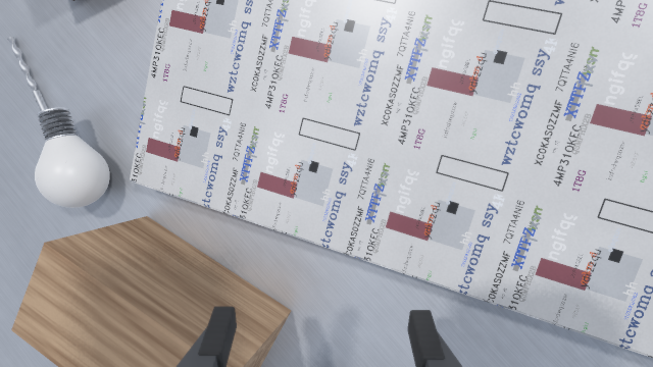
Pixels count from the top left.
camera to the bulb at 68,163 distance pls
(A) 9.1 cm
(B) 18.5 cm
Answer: (B) 18.5 cm
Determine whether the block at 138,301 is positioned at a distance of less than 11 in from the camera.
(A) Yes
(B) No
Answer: (A) Yes
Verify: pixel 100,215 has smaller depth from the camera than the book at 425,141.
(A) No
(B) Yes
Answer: (A) No
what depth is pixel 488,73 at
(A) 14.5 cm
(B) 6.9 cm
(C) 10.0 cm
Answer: (A) 14.5 cm
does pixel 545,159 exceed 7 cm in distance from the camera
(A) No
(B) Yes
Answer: (B) Yes
